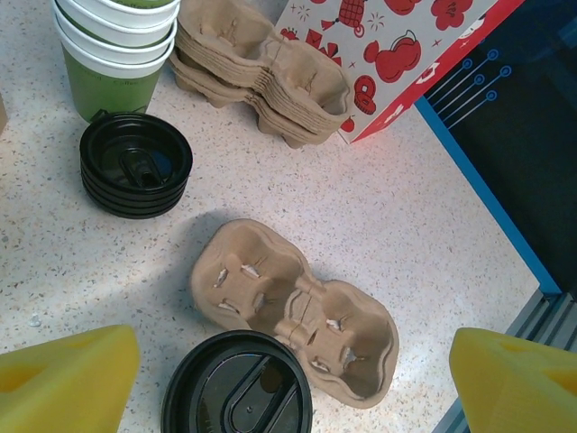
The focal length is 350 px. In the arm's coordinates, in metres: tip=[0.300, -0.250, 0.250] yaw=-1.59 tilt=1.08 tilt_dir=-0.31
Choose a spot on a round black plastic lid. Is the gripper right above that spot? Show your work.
Round black plastic lid: pixel (137, 157)
Spot straight below the gripper: (186, 382)
Offset right in the image ~ -0.058 m
Offset up in the image ~ 0.185 m
Image right, in the arm's axes = (cos(yaw), sin(yaw)) = (cos(-1.59), sin(-1.59)) = (-0.019, -1.000)
Image up, in the arm's axes = (-sin(yaw), cos(yaw)) = (1.000, -0.019)
Move = offset right * image right + offset up * image up = -0.058 * (-0.019, -1.000) + 0.185 * (1.000, -0.019) = (0.186, 0.054) m
New position = tip + move = (0.300, -0.250) + (0.186, 0.054) = (0.486, -0.196) m
Length of the move = sqrt(0.186**2 + 0.054**2) = 0.194 m
Lined up (within 0.02 m)? 0.194 >= 0.02, so no
